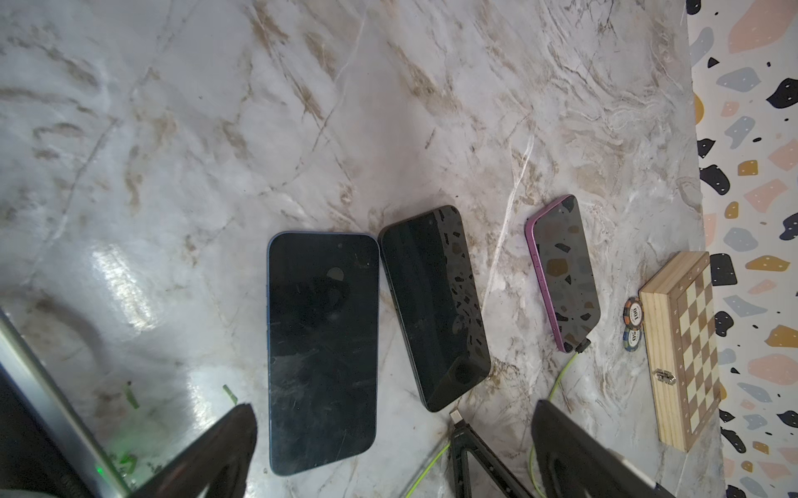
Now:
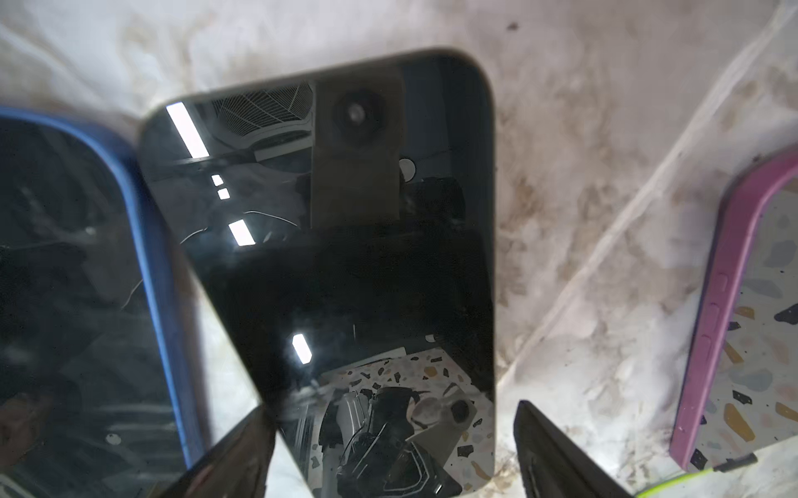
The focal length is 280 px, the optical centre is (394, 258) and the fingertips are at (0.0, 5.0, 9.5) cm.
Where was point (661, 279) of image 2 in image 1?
[519, 261]
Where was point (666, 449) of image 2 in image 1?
[556, 346]
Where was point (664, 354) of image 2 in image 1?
[533, 293]
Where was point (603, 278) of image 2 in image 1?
[501, 264]
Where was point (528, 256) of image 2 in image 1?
[476, 259]
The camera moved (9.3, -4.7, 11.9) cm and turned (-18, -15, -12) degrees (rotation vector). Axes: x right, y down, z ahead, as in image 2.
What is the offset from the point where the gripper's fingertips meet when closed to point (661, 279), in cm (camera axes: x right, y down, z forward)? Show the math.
Same point in image 1: (519, 261)
Lens distortion: small
Without the rotation = (519, 261) rotated by (18, 15, 12) degrees = (634, 204)
Parallax in y = 204 - 279 = -75 px
Pixels from centre = 204 - 258 = -54 px
Depth = (focal length * move down - pixels from centre * move ahead) / parallax = (280 * (-4.7) - (-54) * 11.9) / (-75) = (-1316 - (-642.6)) / (-75) = -673.4 / (-75) = 9.0 cm
Right of the camera = (x - centre x) * depth / focal length = (661 - 394) * 9.0 / 280 = 8.6 cm
Down from the camera = (y - centre y) * depth / focal length = (279 - 258) * 9.0 / 280 = 0.7 cm
Offset = (right, down, depth) - fingertips = (8.6, 0.7, 9.0) - (0.0, 5.0, 9.5) = (8.6, -4.3, -0.5) cm
Is that point where the fingertips would close? no
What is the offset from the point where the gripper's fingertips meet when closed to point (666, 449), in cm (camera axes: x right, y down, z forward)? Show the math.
Same point in image 1: (556, 346)
Lens distortion: small
Without the rotation = (556, 346) rotated by (18, 15, 12) degrees = (639, 307)
Parallax in y = 307 - 449 = -142 px
Pixels from centre = 307 - 258 = 49 px
Depth = (focal length * move down - pixels from centre * move ahead) / parallax = (280 * (-4.7) - 49 * 11.9) / (-142) = (-1316 - 583.1) / (-142) = -1899.1 / (-142) = 13.4 cm
Right of the camera: about 13.1 cm
Down from the camera: about 8.5 cm
Offset = (right, down, depth) - fingertips = (13.1, 8.5, 13.4) - (0.0, 5.0, 9.5) = (13.1, 3.5, 3.9) cm
Is that point where the fingertips would close? no
